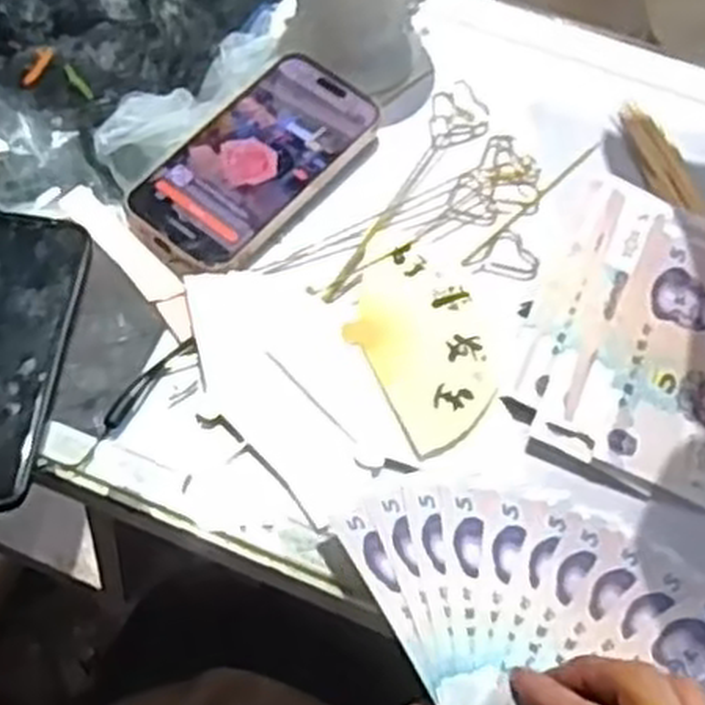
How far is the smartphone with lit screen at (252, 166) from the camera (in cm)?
54.4
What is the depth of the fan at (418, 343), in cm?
49.9
